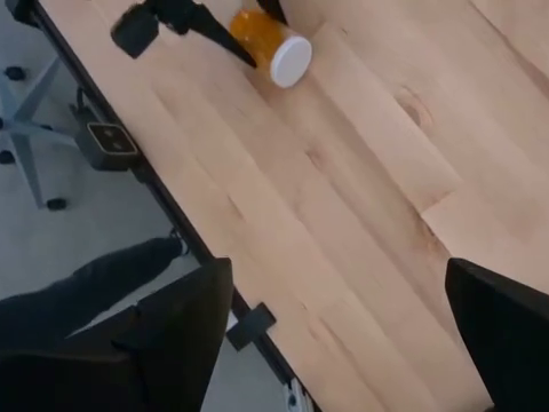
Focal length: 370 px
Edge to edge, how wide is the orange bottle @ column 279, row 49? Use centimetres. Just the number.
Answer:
3.7
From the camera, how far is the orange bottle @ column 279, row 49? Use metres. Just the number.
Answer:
0.311
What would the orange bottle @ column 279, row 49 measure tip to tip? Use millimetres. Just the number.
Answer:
76
